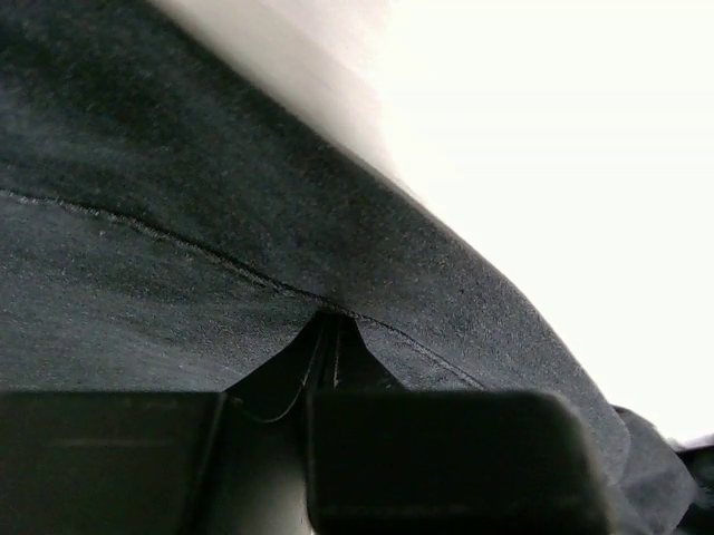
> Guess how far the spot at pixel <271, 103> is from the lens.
I'd say 8.1 cm.
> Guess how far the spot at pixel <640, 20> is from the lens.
I'd say 6.5 cm.
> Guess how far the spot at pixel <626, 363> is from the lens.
I'd say 17.9 cm.
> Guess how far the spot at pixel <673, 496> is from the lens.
I'd say 26.8 cm.
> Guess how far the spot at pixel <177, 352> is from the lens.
I'd say 14.4 cm.
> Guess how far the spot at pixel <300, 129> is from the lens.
I'd say 8.5 cm.
